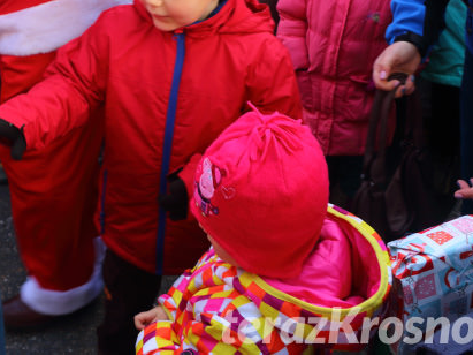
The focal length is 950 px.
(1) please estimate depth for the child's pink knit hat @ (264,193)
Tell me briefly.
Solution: Its depth is about 4.8 ft.
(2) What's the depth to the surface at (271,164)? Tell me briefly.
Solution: Close to 4.8 ft.
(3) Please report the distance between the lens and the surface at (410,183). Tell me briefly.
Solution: Close to 6.8 ft.
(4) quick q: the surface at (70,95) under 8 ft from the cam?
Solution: Yep.
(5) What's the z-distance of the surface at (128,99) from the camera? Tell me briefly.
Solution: I'd estimate 6.2 ft.
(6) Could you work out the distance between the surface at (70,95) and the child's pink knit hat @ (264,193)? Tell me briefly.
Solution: I'd say 1.9 ft.
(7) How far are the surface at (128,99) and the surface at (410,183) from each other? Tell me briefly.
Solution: approx 2.2 ft
